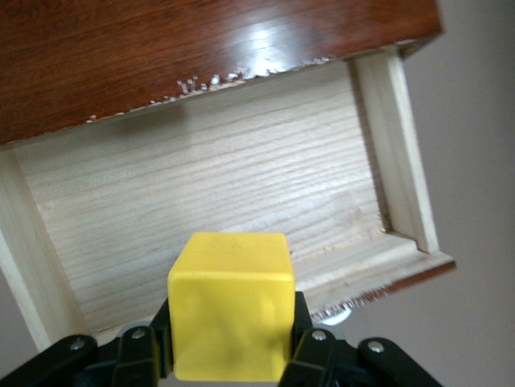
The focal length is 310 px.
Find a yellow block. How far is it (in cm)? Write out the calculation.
Pixel: (231, 306)
Opposite edges: (169, 307), (294, 307)
Apparent span = 294 - 169 = 125 px
Physical span ~ 4.8 cm
Distance from the camera = focal length * physical span / apparent span = 310 * 4.8 / 125 = 11.9 cm
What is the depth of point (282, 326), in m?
0.118
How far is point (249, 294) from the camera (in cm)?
11.6
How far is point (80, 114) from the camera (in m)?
0.179
